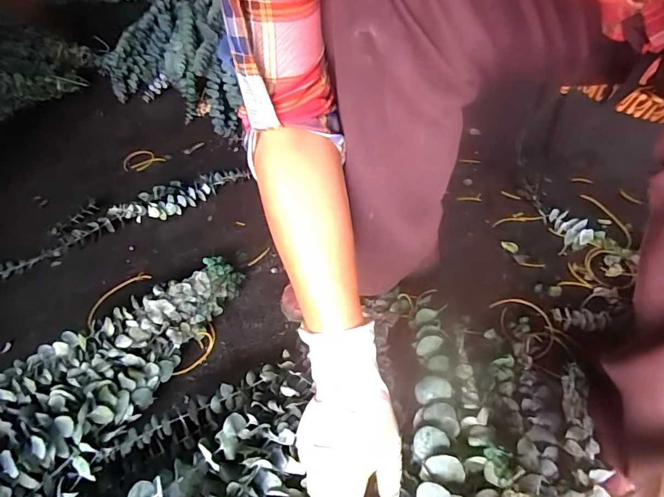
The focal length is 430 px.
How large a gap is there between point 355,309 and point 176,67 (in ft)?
2.942

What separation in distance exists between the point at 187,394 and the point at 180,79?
0.765 m

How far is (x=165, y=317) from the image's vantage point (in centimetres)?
54.2

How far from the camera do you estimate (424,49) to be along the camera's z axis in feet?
0.878

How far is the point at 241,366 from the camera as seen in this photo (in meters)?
0.538

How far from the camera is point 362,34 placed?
0.263 m

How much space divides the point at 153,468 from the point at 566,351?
1.544ft

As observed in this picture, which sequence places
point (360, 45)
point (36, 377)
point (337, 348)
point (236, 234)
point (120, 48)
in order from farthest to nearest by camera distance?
point (120, 48), point (236, 234), point (36, 377), point (337, 348), point (360, 45)

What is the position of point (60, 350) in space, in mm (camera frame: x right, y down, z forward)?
(-306, 116, 487)

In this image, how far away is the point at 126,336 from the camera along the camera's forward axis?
514 millimetres

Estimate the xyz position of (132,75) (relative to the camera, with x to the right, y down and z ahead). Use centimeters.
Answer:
(-50.5, -43.7, 108.9)

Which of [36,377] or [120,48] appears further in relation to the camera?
[120,48]

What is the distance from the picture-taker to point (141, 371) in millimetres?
485

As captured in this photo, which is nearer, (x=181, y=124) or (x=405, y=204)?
(x=405, y=204)

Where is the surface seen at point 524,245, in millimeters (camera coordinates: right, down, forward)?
(279, -4, 626)

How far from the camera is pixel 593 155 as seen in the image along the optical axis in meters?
0.753

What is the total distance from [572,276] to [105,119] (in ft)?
3.382

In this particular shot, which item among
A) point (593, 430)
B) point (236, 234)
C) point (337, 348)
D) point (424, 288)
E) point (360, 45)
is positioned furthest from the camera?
point (236, 234)

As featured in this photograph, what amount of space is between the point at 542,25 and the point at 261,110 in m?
0.212

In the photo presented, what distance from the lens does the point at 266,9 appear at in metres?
0.246

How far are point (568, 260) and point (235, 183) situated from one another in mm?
563

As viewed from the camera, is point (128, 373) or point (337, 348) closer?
point (337, 348)

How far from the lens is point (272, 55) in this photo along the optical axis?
267 mm
